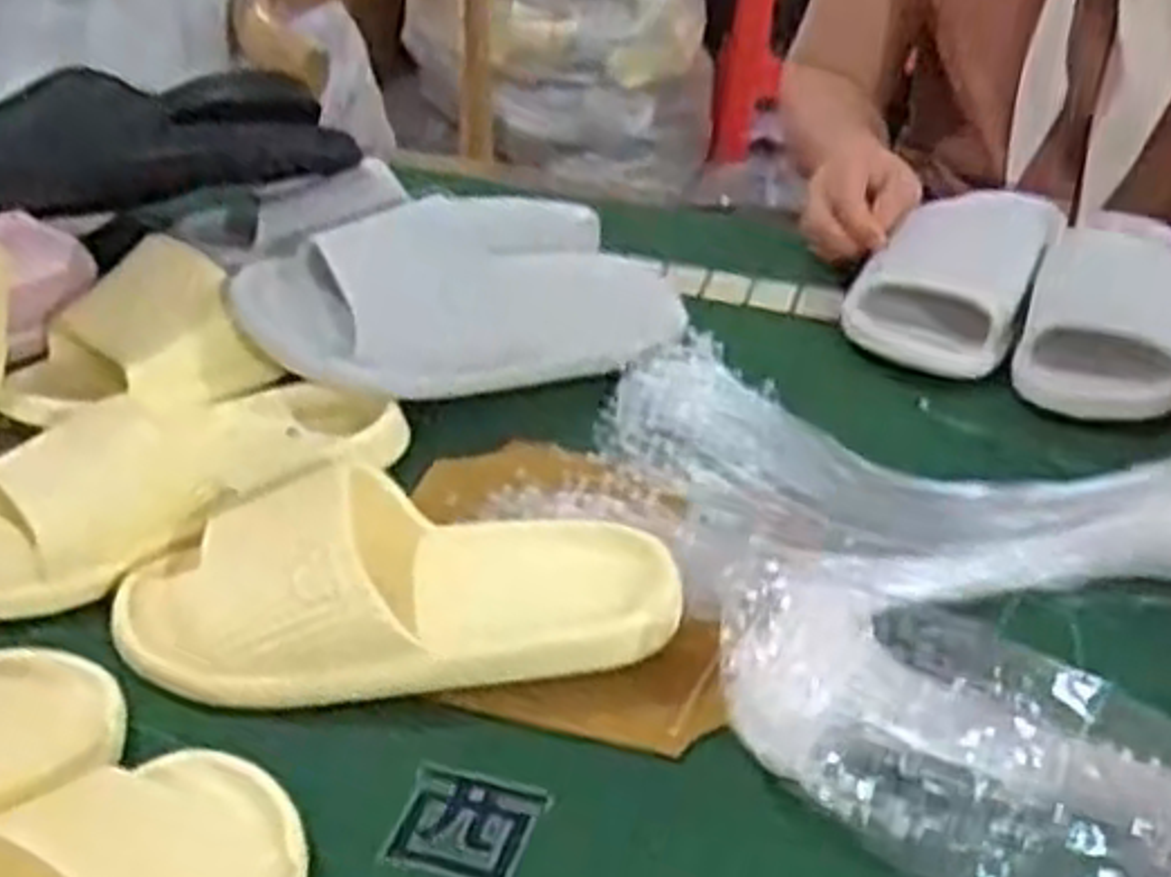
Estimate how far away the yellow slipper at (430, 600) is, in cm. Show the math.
Edges: (108, 621), (675, 558)
Actual span across the view ≈ 25.4 cm
Apparent span = √((675 − 108)² + (621 − 558)²) = 570 px
Focal length ≈ 1430 px
Distance from the camera = focal length × actual span ÷ apparent span = 1430 × 25.4 ÷ 570 = 63.7 cm
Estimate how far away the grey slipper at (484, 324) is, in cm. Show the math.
Edges: (230, 285), (683, 333)
Actual span across the view ≈ 26.0 cm
Apparent span = √((683 − 230)² + (333 − 285)²) = 456 px
Distance from the camera = focal length × actual span ÷ apparent span = 1430 × 26.0 ÷ 456 = 81.5 cm
